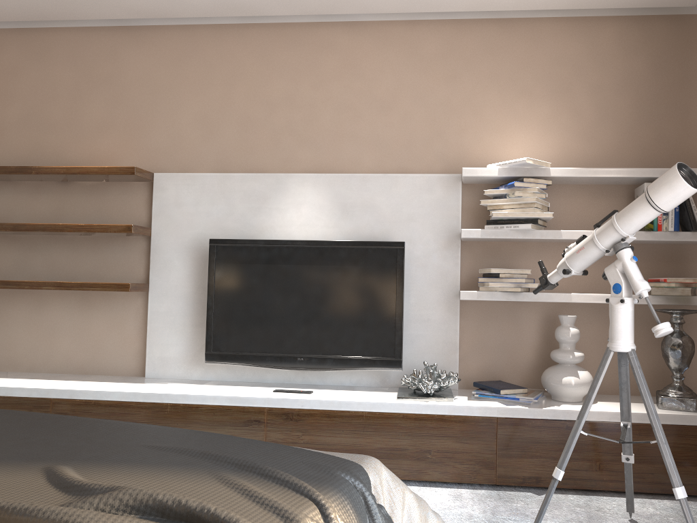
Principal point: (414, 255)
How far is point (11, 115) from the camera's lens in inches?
145

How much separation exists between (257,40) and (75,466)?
3029 mm

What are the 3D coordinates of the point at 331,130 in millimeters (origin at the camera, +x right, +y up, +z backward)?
(-481, 730, -3492)

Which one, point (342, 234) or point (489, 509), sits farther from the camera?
point (342, 234)

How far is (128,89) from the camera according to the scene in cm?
362

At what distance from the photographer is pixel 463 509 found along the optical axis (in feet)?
8.47

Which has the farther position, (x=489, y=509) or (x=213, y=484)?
(x=489, y=509)

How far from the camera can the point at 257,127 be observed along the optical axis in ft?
11.6

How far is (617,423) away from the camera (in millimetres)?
2823

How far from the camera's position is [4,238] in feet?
12.0

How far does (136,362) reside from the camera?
139 inches

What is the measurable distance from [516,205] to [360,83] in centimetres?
118

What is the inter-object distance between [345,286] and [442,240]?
599 millimetres

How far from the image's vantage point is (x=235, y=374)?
3.43m

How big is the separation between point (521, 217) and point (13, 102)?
10.4 ft

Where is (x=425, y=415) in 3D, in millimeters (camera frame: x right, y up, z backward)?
(55, -778, -2909)

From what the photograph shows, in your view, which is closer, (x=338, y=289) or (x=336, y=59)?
(x=338, y=289)

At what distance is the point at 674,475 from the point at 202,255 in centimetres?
267

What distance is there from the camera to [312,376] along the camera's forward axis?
3.38 metres

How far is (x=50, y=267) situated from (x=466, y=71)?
9.00 feet

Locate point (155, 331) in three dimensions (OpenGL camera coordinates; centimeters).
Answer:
(-151, -44, -349)

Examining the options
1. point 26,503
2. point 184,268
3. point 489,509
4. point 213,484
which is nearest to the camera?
point 26,503

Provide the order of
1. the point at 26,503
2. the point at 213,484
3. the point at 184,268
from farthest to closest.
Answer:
the point at 184,268, the point at 213,484, the point at 26,503
